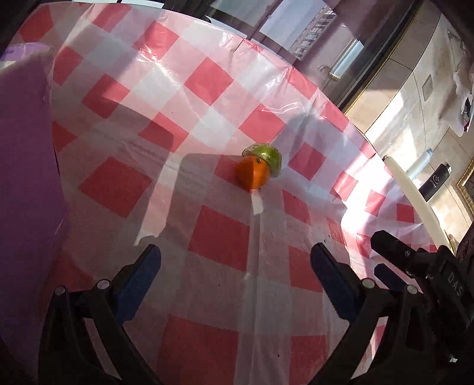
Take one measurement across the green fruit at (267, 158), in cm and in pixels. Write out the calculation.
Physical size ≈ 5.4 cm
Edges: (250, 145), (281, 168)
Apparent size = √((281 − 250)² + (168 − 145)²) = 39 px
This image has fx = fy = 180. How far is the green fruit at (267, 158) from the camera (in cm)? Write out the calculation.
Distance = focal length × physical size / apparent size = 180 × 5.4 / 39 = 24.9 cm
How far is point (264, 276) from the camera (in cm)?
16.2
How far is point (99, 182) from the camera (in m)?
0.132
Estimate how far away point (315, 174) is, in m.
0.319
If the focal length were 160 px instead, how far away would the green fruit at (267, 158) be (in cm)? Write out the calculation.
Distance = focal length × physical size / apparent size = 160 × 5.4 / 39 = 22.2 cm
